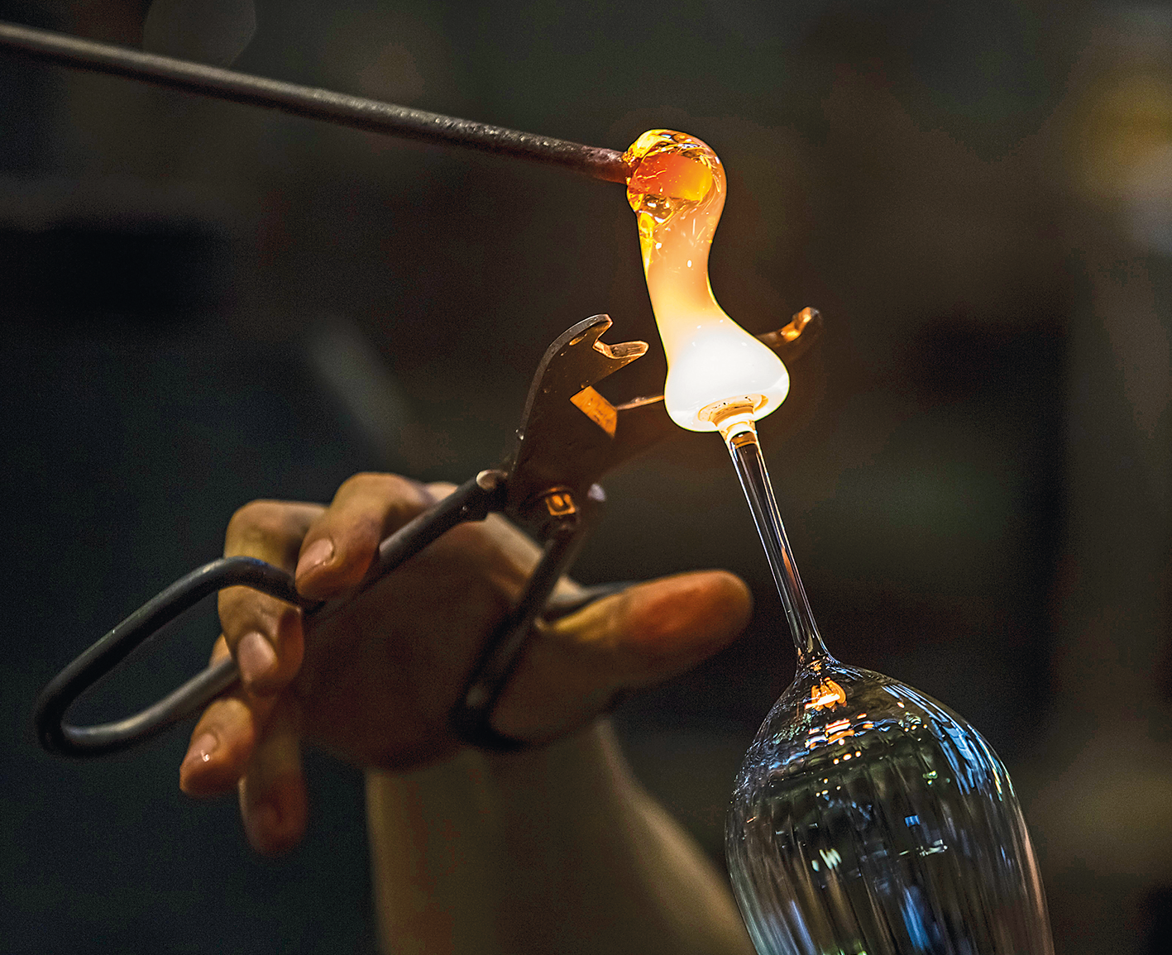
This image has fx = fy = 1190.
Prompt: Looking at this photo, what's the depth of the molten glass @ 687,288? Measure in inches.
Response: 10.5 inches.

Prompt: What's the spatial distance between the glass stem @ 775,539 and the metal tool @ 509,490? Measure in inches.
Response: 2.5 inches.

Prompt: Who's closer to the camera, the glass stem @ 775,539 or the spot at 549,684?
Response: The glass stem @ 775,539.

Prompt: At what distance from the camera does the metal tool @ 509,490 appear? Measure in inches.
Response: 11.2 inches.

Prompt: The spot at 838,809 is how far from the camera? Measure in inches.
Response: 9.5 inches.

